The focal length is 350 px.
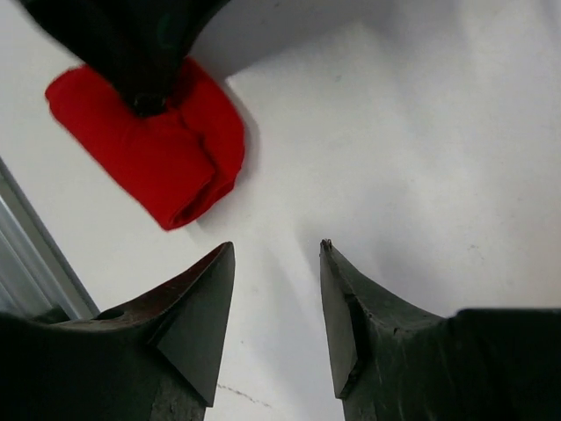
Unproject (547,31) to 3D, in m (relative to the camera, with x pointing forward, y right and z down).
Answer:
(0.152, 0.121, -0.081)

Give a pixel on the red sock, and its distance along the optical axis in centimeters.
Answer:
[166,148], 17.7 centimeters

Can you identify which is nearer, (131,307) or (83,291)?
(131,307)

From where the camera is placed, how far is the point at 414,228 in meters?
0.190

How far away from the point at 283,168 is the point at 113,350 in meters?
0.153

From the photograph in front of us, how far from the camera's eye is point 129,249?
0.233m

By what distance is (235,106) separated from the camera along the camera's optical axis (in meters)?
0.188

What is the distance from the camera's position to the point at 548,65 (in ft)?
0.509

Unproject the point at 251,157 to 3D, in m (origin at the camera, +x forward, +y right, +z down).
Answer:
(0.197, -0.017, -0.030)

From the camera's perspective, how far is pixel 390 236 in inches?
7.65

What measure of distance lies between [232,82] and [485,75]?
12.7 cm

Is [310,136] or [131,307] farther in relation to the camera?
[310,136]

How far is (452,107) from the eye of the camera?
0.169 m

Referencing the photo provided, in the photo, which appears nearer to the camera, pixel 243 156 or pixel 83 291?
pixel 243 156

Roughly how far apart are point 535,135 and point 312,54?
0.117 meters

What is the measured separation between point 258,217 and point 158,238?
0.229ft

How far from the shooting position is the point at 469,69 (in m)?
0.162

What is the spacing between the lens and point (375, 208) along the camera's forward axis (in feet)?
0.628
